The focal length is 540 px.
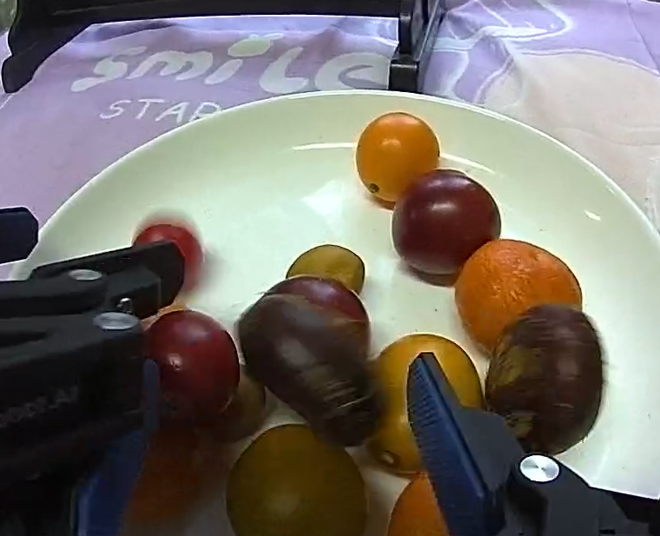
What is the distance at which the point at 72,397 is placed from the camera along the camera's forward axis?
0.244 ft

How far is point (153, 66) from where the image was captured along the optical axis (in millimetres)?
359

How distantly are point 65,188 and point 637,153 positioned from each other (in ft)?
1.034

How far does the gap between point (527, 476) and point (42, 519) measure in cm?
7.5

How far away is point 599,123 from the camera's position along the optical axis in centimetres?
26.3

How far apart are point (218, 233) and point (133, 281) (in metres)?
0.119

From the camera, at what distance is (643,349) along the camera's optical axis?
0.164m

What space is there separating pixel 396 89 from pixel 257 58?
0.109 meters

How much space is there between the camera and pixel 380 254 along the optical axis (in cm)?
22.1

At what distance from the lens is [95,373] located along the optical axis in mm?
76

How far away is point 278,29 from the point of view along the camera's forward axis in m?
0.381

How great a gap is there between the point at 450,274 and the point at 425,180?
40 millimetres

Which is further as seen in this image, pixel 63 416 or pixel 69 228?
pixel 69 228

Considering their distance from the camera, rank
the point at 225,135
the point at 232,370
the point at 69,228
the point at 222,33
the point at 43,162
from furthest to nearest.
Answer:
the point at 222,33
the point at 43,162
the point at 225,135
the point at 69,228
the point at 232,370

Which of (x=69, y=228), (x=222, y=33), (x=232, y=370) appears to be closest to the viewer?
(x=232, y=370)

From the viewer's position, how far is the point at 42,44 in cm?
41.3

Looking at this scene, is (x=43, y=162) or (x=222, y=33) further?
(x=222, y=33)

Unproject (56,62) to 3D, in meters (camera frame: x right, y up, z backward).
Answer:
(-0.245, 0.184, -0.411)

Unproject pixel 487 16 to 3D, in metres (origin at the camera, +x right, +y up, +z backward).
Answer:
(0.125, 0.190, -0.366)

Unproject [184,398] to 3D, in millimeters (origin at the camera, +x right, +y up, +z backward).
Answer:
(-37, -34, -132)

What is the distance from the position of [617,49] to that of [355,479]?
330mm

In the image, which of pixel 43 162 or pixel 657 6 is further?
pixel 657 6

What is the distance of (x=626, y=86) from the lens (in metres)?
0.281
